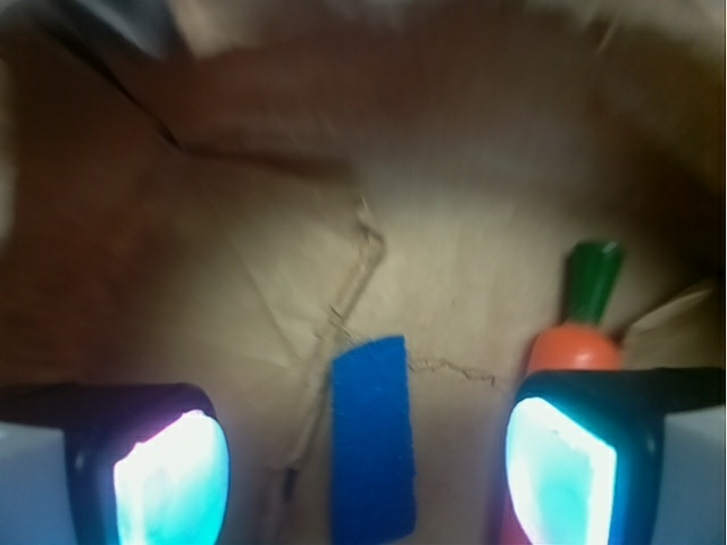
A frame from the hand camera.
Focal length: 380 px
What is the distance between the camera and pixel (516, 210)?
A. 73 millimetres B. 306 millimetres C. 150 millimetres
C
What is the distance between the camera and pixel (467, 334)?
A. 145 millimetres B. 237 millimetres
A
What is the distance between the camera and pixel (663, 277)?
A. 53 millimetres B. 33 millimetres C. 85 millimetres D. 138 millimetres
D
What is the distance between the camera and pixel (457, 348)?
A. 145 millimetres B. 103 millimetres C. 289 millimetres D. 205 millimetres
A
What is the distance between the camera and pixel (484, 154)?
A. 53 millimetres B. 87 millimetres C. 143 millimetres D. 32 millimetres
C
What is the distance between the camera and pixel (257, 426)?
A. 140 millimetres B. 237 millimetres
A
